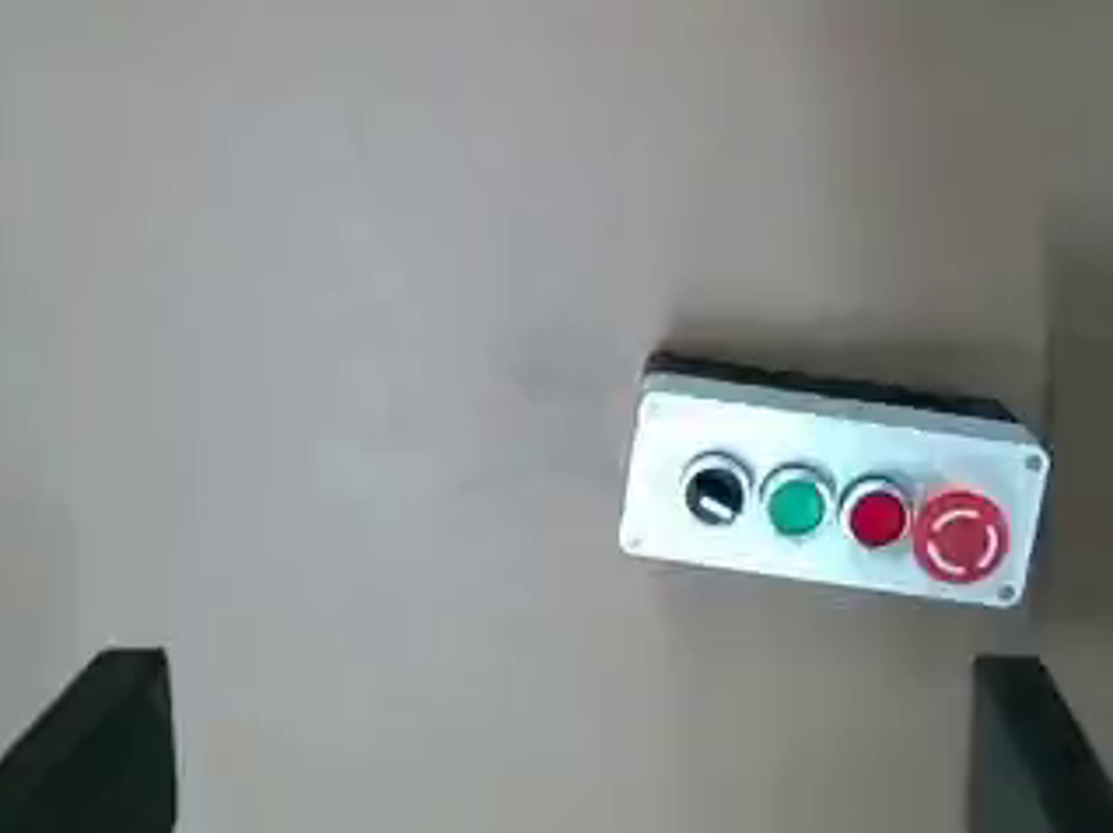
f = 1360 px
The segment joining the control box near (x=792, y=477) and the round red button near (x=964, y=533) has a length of 71 mm.
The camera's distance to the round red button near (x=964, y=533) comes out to 540 mm.
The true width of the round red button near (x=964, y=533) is 38 mm.
